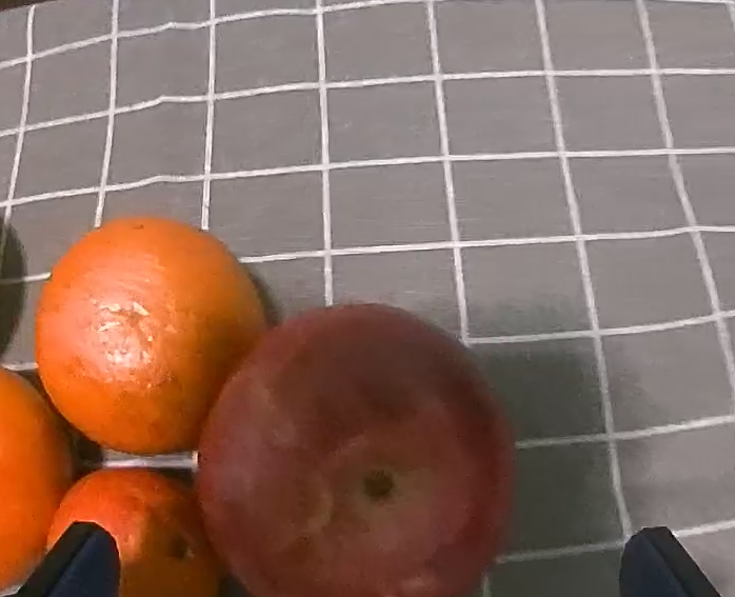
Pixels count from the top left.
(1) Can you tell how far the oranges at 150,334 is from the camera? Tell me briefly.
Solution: Estimated at 14.5 centimeters.
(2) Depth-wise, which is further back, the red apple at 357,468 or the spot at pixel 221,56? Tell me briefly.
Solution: It would be the spot at pixel 221,56.
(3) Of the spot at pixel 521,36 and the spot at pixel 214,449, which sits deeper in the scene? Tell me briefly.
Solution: The spot at pixel 521,36 sits farther back.
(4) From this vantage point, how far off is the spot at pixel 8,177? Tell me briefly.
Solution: It's roughly 22.3 centimeters from the lens.
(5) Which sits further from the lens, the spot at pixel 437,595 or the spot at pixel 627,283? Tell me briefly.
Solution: That would be the spot at pixel 627,283.
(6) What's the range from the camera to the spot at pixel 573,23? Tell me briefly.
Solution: The spot at pixel 573,23 sits about 21.9 centimeters away.
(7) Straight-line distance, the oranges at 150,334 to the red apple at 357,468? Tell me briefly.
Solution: Somewhere around 6.0 centimeters.
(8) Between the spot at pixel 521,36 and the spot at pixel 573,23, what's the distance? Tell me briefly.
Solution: Around 2.1 centimeters.
